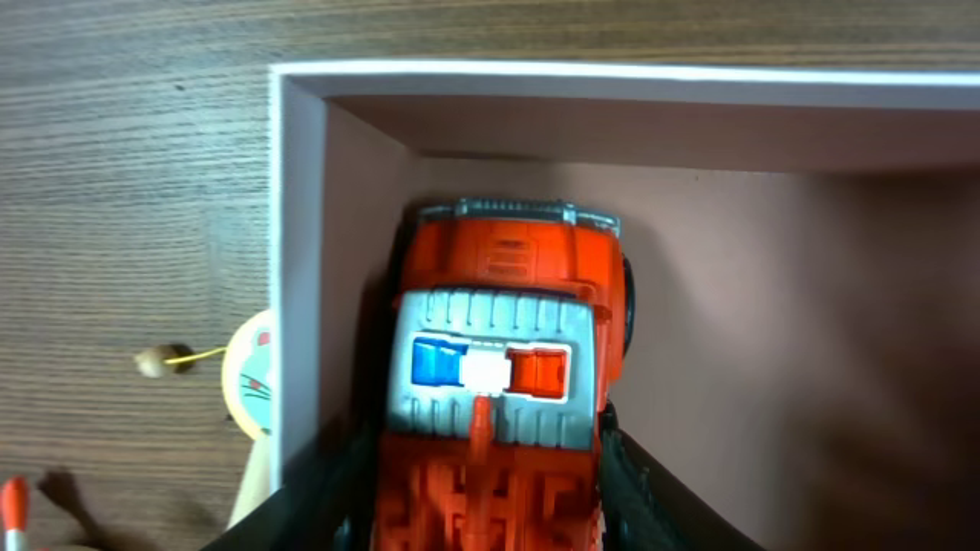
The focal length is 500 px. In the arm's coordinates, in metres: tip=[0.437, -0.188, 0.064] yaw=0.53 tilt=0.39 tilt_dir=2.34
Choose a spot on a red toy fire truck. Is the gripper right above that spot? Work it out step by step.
Red toy fire truck: at (498, 368)
Where the gripper would land: (486, 452)
Offset right in the image ≈ 0.003 m
Offset up in the image ≈ 0.018 m
Image right, in the arm's axes = (cos(yaw), sin(yaw)) = (cos(0.53), sin(0.53)) = (0.863, 0.506)
Image up, in the arm's axes = (-sin(yaw), cos(yaw)) = (-0.506, 0.863)
Move = offset right * image right + offset up * image up = 0.003 * (0.863, 0.506) + 0.018 * (-0.506, 0.863) = (-0.007, 0.017) m
Goal = tip + move = (0.437, -0.188) + (-0.007, 0.017) = (0.430, -0.171) m
Distance to move = sqrt((-0.007)^2 + 0.017^2) = 0.018 m
Lined up (within 0.02 m)? 0.018 < 0.02, so yes
